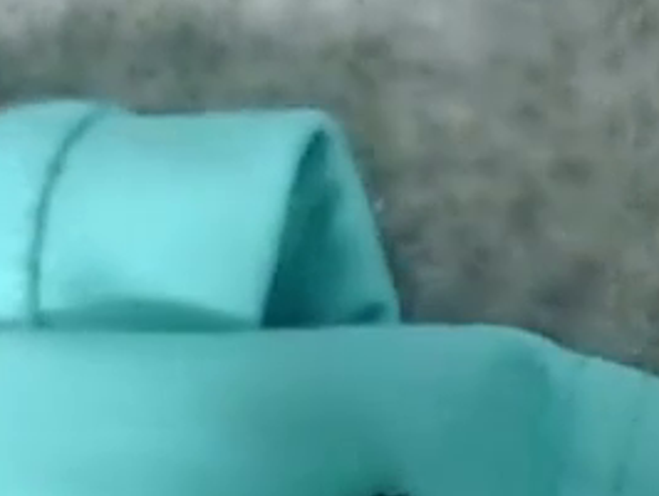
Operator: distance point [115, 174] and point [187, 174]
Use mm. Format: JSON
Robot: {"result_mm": 7}
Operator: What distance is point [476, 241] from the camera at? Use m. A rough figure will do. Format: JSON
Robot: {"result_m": 0.11}
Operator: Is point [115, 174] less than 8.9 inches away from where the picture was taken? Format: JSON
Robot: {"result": true}
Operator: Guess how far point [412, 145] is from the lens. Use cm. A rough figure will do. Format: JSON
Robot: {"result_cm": 11}
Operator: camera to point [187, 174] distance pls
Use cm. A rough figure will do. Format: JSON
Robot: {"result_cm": 10}
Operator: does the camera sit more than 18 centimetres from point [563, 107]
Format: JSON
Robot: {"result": false}
